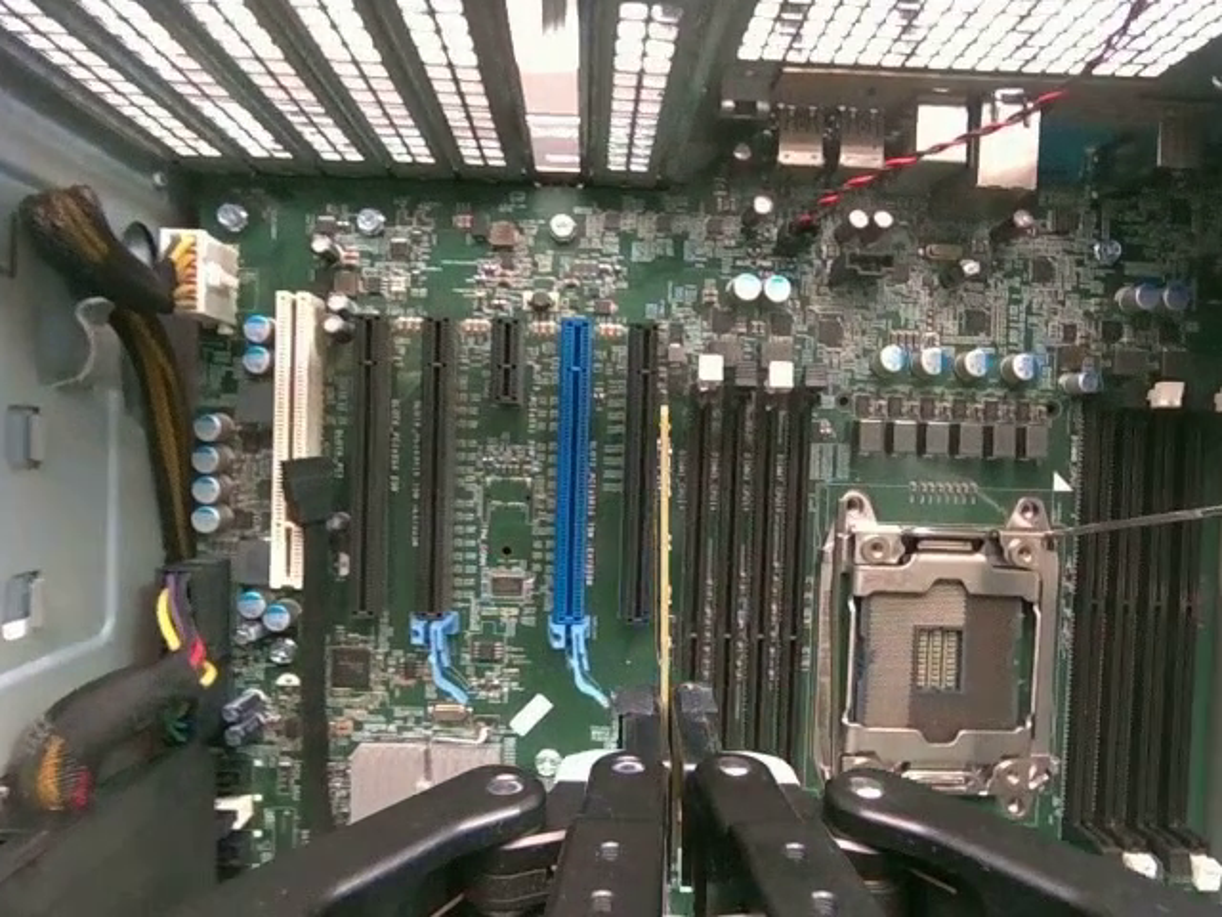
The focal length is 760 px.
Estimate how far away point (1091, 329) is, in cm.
23.3
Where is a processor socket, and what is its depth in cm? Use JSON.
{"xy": [936, 616], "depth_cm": 23.1}
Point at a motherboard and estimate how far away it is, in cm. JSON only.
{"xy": [697, 476], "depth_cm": 23.0}
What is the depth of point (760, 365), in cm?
22.6
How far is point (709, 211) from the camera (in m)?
0.230
